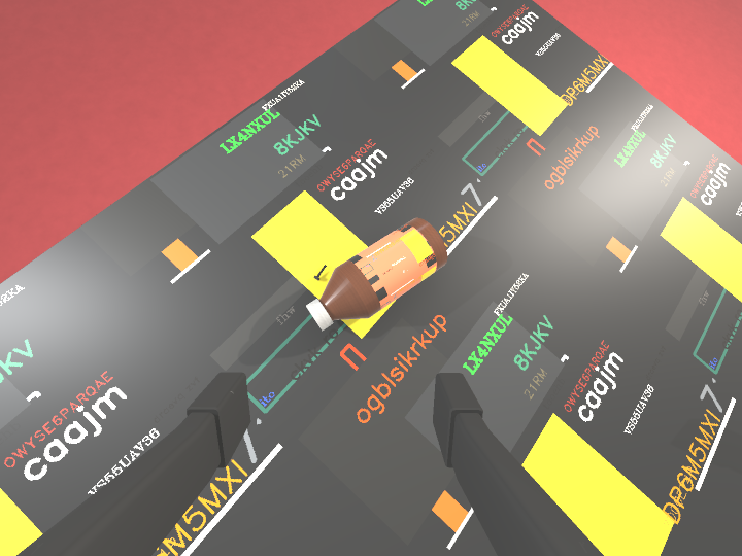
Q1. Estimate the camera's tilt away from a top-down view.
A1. 16 degrees

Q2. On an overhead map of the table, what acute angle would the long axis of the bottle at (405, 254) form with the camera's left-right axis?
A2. 35 degrees

